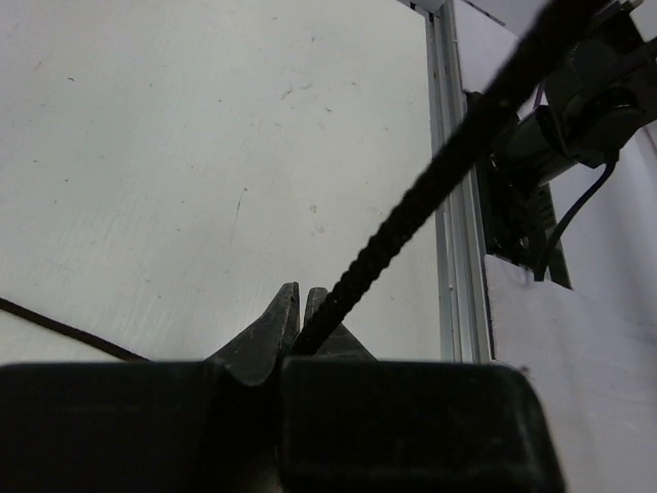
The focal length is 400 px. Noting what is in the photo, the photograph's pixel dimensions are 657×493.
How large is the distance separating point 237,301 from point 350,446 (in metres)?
0.202

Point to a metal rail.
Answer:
(451, 205)

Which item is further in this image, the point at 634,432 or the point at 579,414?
the point at 634,432

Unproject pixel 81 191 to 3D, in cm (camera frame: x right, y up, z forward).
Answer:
(-12.7, 3.1, 21.3)

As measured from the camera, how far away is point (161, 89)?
26.4cm

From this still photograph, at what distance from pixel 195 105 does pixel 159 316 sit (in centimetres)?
14.8

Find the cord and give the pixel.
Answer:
(431, 185)

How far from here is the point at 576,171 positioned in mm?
490

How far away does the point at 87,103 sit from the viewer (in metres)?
0.236

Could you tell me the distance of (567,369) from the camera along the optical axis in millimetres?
322

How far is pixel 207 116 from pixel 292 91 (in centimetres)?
8.0

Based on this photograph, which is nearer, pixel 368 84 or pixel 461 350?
pixel 461 350

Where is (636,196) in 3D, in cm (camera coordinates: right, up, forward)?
(42.2, 7.2, 53.1)

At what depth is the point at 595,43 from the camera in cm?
29.0

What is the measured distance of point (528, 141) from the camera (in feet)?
1.167

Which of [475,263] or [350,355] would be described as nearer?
[350,355]

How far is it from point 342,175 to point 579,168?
0.363 metres

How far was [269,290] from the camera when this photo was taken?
0.237m

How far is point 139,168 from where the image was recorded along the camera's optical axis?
23.3cm
